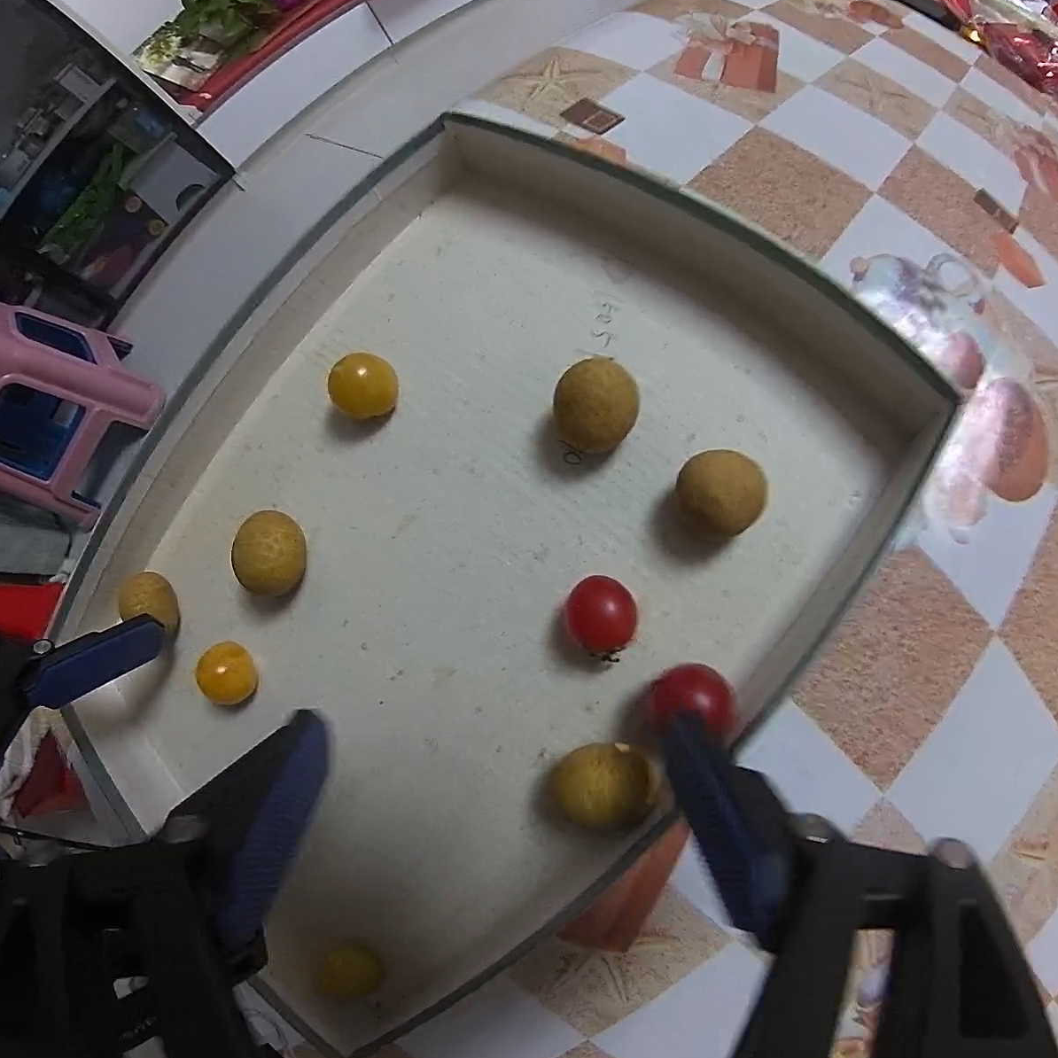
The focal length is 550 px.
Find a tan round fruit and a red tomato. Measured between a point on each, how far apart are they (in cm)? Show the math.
Tan round fruit: at (595, 398), depth ≈ 13.8 cm
Red tomato: at (599, 610), depth ≈ 14.0 cm
Difference across the image ≈ 5.6 cm
Depth difference = 14.0 − 13.8 = 0.2 cm
Total distance = √(difference across the image² + depth difference²) = √(5.6² + 0.2²) = 5.6 cm
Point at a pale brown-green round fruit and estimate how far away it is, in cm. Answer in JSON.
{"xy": [722, 490], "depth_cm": 12.9}
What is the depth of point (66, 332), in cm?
85.8
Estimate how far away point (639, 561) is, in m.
0.154
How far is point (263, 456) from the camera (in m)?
0.192
